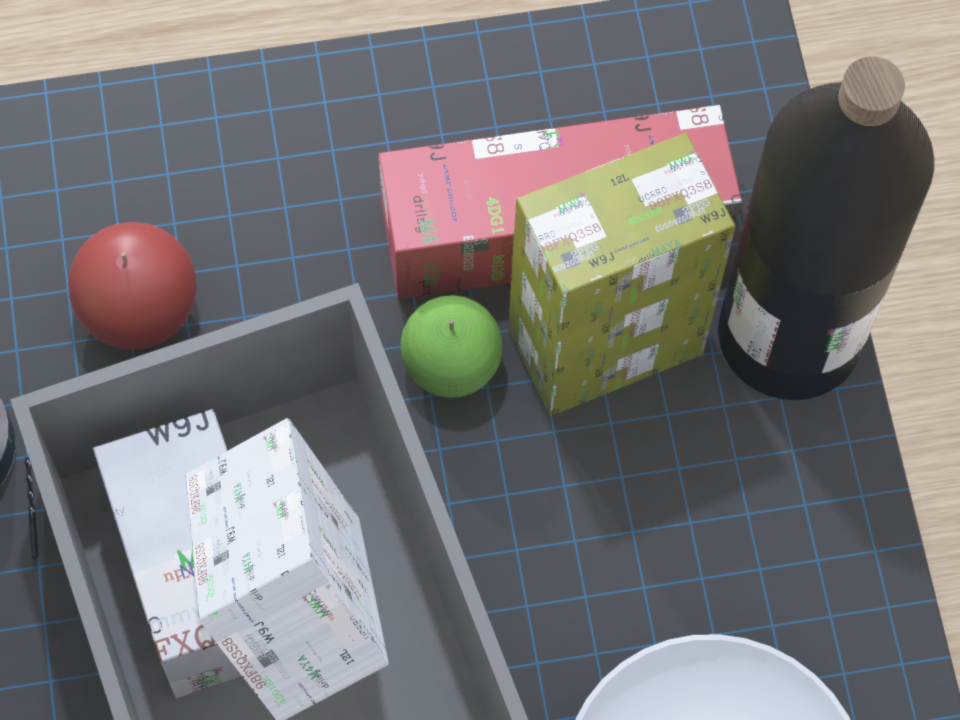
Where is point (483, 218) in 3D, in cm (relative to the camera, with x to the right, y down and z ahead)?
(0.2, -8.3, 141.3)

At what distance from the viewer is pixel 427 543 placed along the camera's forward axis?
1.366 m

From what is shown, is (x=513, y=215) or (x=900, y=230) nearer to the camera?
(x=900, y=230)

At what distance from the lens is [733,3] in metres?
1.550

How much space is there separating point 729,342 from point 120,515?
373mm

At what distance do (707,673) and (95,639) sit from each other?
1.134ft

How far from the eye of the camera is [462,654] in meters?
1.382

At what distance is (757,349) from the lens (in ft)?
4.590

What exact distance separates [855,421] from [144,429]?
420 millimetres

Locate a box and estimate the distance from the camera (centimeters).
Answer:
(283,572), 116.0 centimeters

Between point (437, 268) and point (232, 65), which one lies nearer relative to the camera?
point (437, 268)

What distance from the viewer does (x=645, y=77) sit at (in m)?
1.529

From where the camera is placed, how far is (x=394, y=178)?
1.422 meters

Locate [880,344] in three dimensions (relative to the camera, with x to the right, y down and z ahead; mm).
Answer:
(351, -14, 2118)

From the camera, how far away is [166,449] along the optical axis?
134.3cm

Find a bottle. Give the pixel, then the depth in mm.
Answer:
[824,232], 1235 mm

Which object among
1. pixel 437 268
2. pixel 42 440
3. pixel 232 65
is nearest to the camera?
pixel 42 440

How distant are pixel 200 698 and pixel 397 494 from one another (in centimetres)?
16.5

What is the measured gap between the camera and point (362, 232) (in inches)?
58.48
